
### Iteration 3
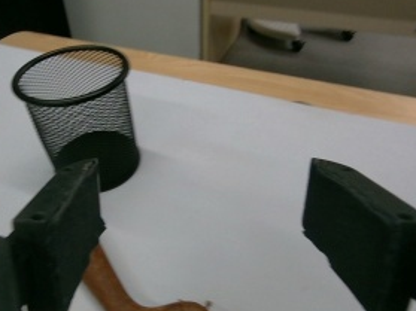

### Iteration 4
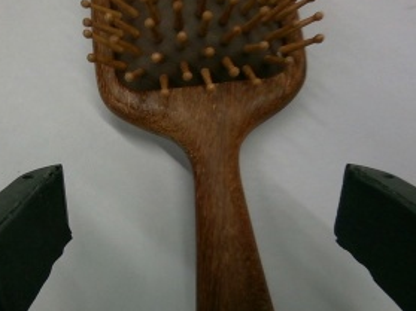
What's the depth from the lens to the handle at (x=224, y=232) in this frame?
approx. 0.114 m
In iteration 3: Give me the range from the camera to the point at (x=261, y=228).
approx. 0.260 m
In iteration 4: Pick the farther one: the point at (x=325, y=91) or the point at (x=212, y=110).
the point at (x=325, y=91)
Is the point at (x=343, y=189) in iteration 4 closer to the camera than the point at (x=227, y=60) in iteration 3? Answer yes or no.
yes
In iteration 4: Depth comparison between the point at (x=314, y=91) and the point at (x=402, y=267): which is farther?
the point at (x=314, y=91)
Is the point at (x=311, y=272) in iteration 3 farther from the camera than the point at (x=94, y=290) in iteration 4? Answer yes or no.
yes
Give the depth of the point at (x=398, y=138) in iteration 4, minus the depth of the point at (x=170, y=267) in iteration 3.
-0.086 m
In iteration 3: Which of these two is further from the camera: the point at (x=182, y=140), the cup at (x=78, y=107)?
the point at (x=182, y=140)
